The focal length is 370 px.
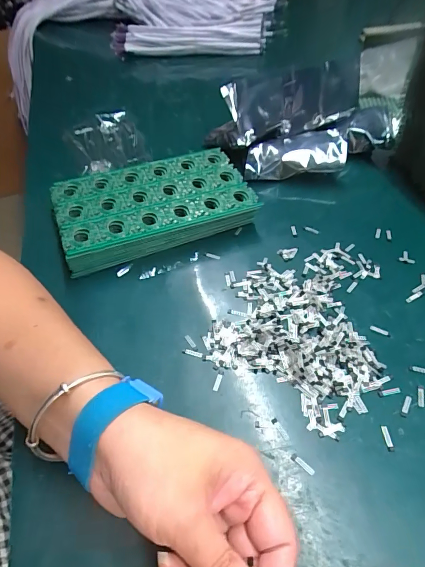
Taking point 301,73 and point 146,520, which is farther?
point 301,73

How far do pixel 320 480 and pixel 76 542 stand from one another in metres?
0.162

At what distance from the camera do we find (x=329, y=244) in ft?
1.284

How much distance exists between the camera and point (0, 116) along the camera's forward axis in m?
1.166

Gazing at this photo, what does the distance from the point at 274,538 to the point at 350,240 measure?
0.974 ft

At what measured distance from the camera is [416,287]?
35.1 centimetres

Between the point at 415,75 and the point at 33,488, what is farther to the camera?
the point at 415,75

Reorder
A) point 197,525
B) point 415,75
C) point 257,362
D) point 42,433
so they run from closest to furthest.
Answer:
point 197,525 → point 42,433 → point 257,362 → point 415,75

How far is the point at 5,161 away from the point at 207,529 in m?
1.422

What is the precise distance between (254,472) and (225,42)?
2.580 ft

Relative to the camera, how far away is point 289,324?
329 mm

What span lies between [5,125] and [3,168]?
18.3 centimetres

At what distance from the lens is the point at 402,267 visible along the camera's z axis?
0.369 m

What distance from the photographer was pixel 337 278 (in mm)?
362

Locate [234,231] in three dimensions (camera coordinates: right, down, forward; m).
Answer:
(0.024, -0.059, 0.416)

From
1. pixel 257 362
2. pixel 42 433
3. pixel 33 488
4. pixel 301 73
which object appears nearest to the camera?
pixel 42 433

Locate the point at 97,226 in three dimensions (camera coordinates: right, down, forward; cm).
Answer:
(-11.4, -5.6, 36.5)

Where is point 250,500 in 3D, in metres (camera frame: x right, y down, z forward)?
(0.020, 0.110, 0.187)

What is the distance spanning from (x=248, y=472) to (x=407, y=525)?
0.125m

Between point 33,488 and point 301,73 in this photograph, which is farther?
point 301,73

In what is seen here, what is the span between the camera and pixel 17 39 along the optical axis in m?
0.869

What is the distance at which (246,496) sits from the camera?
0.188 m

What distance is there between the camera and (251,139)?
0.485 m
